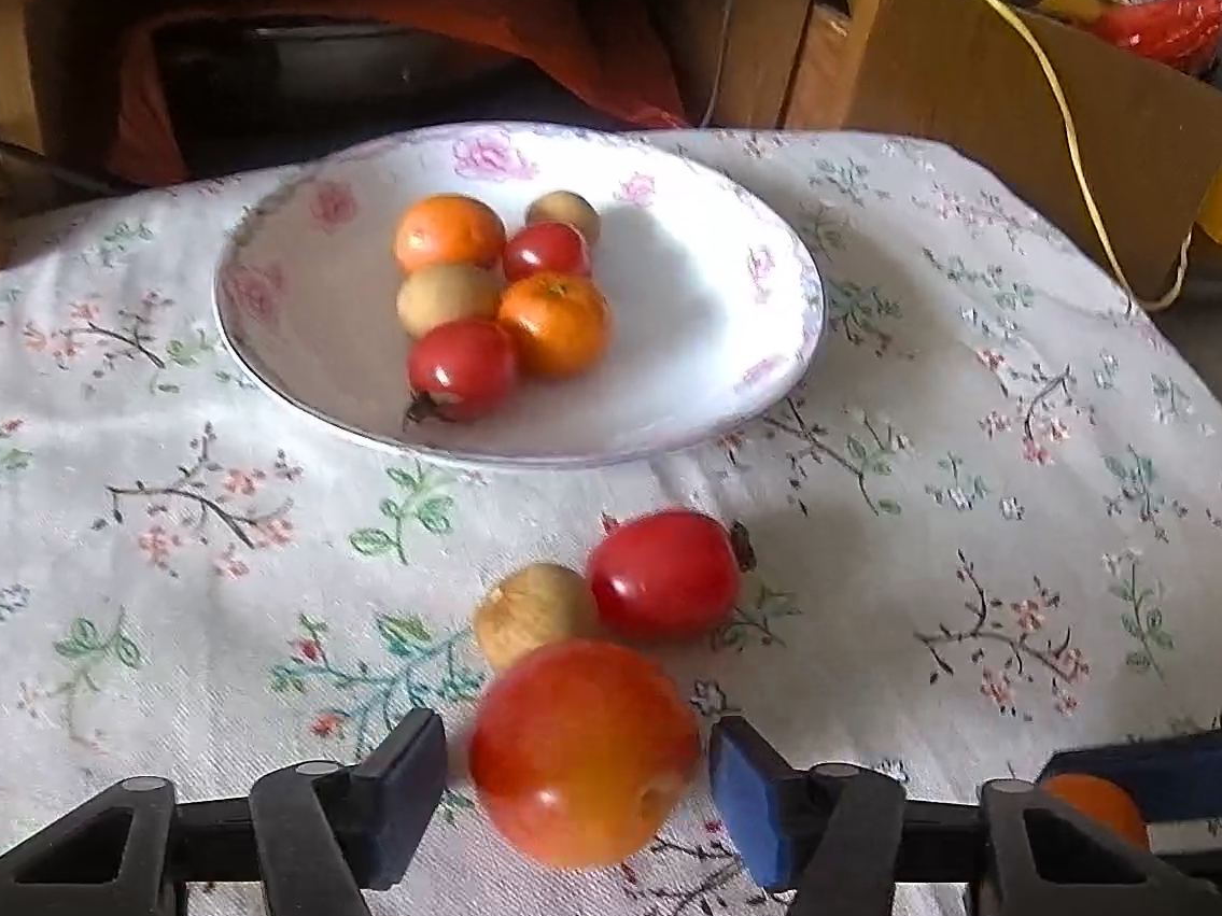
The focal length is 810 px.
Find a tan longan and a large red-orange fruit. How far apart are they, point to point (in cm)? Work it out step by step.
Tan longan: pixel (532, 610), depth ≈ 16.8 cm
Large red-orange fruit: pixel (586, 752), depth ≈ 12.5 cm
Difference across the image ≈ 2.2 cm
Depth difference = 16.8 - 12.5 = 4.3 cm
Total distance = √(difference across the image² + depth difference²) = √(2.2² + 4.3²) = 4.8 cm
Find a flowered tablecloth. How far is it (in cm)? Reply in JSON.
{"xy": [46, 523], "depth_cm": 18.5}
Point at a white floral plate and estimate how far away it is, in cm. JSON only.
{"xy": [692, 381], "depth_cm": 23.5}
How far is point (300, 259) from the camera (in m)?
0.241
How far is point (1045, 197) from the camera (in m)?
0.440
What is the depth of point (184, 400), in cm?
22.0
